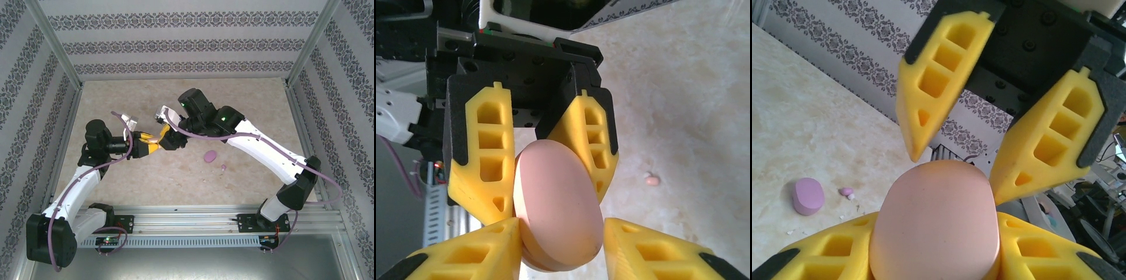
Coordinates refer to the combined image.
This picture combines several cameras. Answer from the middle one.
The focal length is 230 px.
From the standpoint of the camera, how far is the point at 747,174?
1.175 ft

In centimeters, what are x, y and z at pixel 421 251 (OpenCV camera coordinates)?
(-4.0, 3.1, 6.5)

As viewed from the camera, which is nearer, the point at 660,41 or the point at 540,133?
the point at 540,133

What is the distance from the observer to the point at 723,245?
1.064ft

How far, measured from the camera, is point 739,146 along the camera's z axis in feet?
1.243

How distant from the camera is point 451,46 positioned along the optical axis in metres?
0.112

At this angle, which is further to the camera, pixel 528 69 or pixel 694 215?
pixel 694 215

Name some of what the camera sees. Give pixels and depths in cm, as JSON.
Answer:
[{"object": "pale pink earbud", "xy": [652, 181], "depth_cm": 37.6}]

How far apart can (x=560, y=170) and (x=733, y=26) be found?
593 millimetres

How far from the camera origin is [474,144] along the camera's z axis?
0.092 m

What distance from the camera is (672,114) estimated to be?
426 millimetres

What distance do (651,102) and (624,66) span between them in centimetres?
10.8

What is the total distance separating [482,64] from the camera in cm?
10.4

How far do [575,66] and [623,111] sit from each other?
338 mm

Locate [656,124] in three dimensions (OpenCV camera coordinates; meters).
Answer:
(0.173, -0.033, 0.423)

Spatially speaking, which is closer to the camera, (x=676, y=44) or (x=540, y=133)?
(x=540, y=133)

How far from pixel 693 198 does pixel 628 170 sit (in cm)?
10.8

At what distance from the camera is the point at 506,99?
0.103 meters
